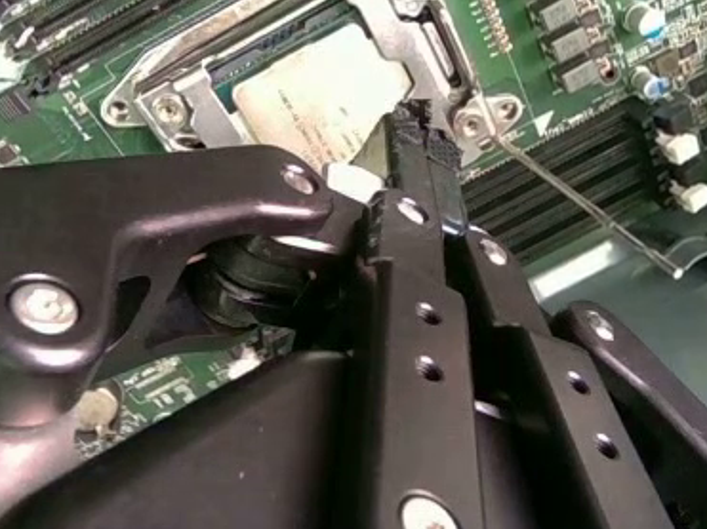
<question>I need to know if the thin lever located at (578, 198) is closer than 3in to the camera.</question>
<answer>No.</answer>
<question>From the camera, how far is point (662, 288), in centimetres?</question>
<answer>It's roughly 24cm from the lens.</answer>
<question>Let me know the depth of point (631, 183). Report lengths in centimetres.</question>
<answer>The depth is 24cm.</answer>
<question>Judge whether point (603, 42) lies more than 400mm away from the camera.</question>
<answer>No.</answer>
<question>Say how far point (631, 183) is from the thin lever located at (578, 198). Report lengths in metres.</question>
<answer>Close to 0.05m.</answer>
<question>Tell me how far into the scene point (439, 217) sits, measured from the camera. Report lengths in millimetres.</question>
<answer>Roughly 131mm.</answer>
